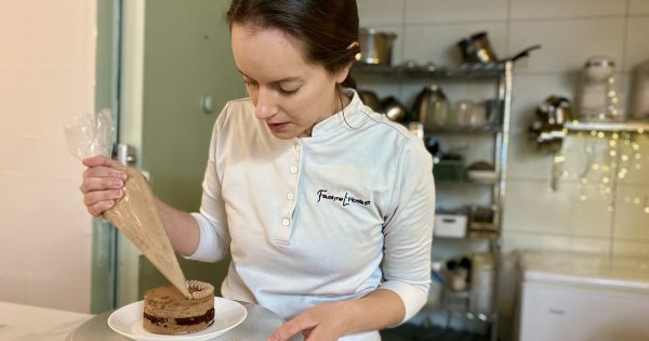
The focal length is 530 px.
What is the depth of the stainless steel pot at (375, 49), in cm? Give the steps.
Endpoints: (359, 37), (396, 37)
Actual span ≈ 16.2 cm
Span in the image = 396 − 359 = 37 px
Depth = focal length × actual span / span in the image = 530 × 16.2 / 37 = 232.1 cm
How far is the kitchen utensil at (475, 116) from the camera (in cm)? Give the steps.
Endpoints: (476, 103), (476, 126)
Actual span ≈ 10.2 cm
Span in the image = 126 − 103 = 23 px
Depth = focal length × actual span / span in the image = 530 × 10.2 / 23 = 235.0 cm
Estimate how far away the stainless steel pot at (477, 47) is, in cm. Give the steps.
Endpoints: (461, 60), (493, 49)
Actual span ≈ 14.0 cm
Span in the image = √((493 − 461)² + (60 − 49)²) = 34 px
Depth = focal length × actual span / span in the image = 530 × 14.0 / 34 = 218.2 cm
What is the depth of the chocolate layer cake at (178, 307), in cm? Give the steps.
Endpoints: (143, 308), (214, 308)
Actual span ≈ 9.2 cm
Span in the image = 214 − 143 = 71 px
Depth = focal length × actual span / span in the image = 530 × 9.2 / 71 = 68.7 cm
